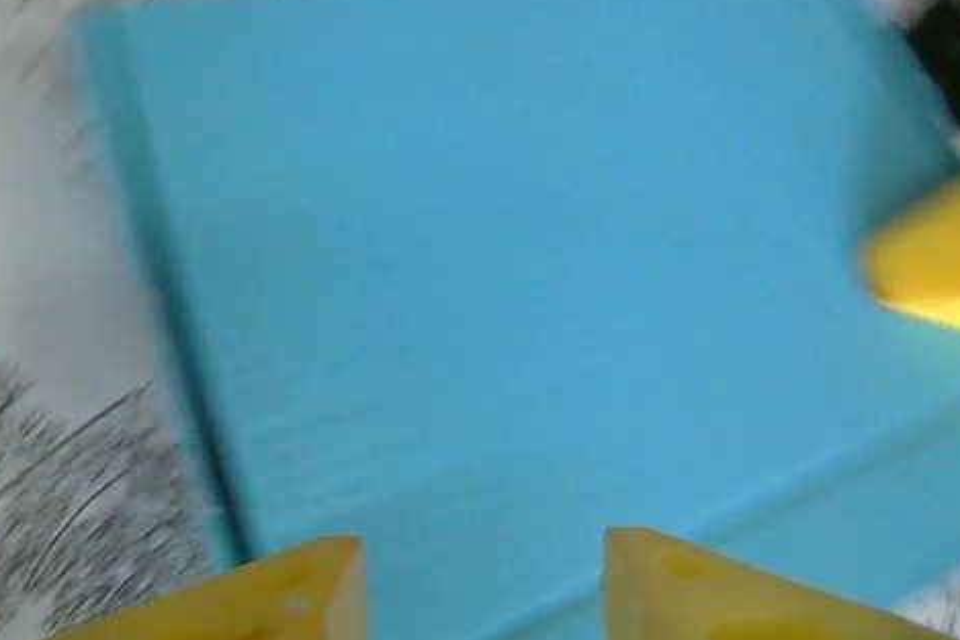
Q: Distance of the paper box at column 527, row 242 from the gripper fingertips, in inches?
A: Roughly 3.3 inches.
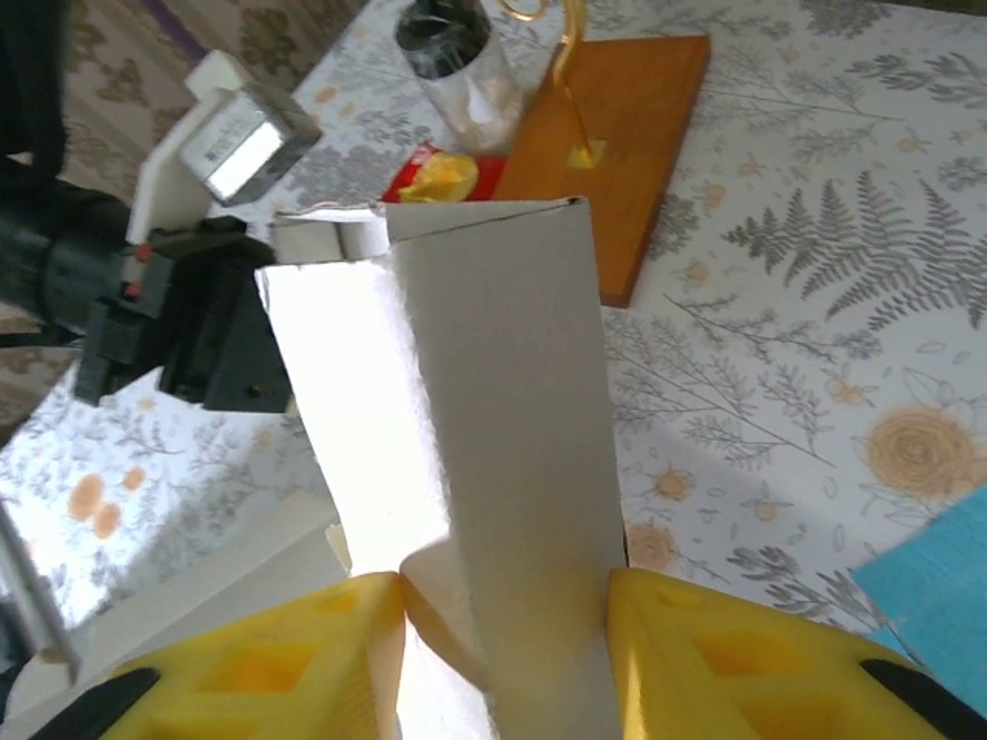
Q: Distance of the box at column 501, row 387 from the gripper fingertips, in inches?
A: Roughly 1.5 inches.
